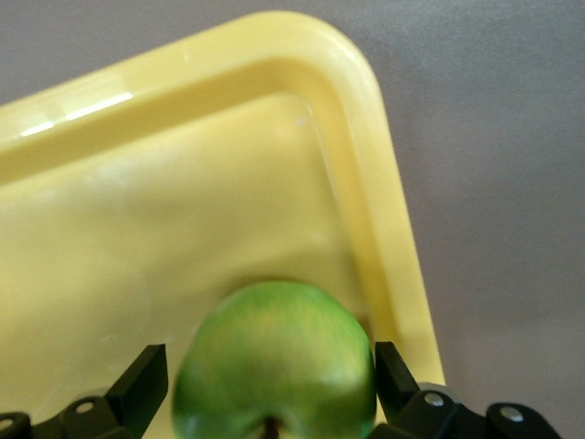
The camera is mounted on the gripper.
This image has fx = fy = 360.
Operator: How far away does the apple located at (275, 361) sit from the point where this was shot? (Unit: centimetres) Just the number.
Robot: 11.8
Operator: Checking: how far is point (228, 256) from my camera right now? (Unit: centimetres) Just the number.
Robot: 16.7
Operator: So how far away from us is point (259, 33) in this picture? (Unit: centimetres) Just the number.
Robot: 11.3
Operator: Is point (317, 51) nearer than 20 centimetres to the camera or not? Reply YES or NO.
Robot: YES
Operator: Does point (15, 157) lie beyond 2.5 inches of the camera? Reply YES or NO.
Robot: YES
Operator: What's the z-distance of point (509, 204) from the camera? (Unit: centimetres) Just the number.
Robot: 15.9
